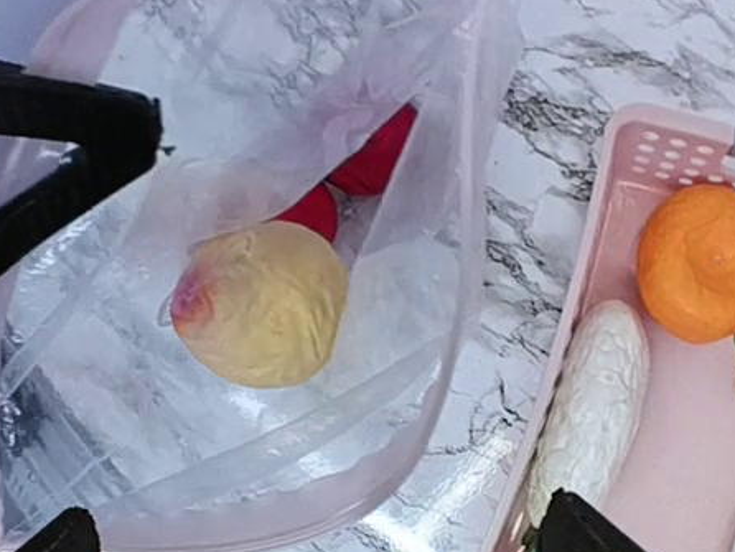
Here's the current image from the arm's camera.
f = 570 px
<question>Packing a shelf left to right in the order shown in the photo, does the orange ball near column 702, row 249 go in after or before the red ball near column 365, row 175?</question>
<answer>after</answer>
<question>Someone says the orange ball near column 702, row 249 is nearer to the camera than the red ball near column 365, row 175. Are they right?</question>
<answer>yes</answer>
<question>Shifting the orange ball near column 702, row 249 which way, right or left in the camera view, would widen the horizontal gap between it and the red ball near column 365, row 175?</question>
<answer>right</answer>
<question>If someone blew on the pink basket near column 702, row 447 from the side facing away from the middle of the photo, which way would it drift in the image, left or right?</question>
<answer>left</answer>
